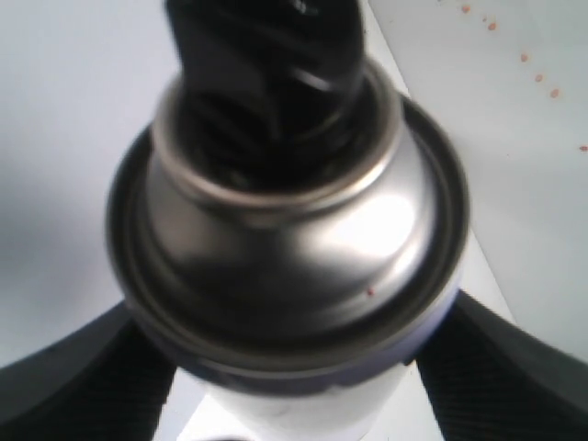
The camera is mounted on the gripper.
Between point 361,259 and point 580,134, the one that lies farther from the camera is point 580,134.
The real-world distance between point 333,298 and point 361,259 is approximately 0.8 centimetres.
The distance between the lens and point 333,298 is 7.6 centimetres.
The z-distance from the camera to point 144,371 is 10.0 centimetres.
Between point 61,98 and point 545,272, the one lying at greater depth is point 545,272.
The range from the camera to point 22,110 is 18.8 centimetres.
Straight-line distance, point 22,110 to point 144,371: 14.0 centimetres.
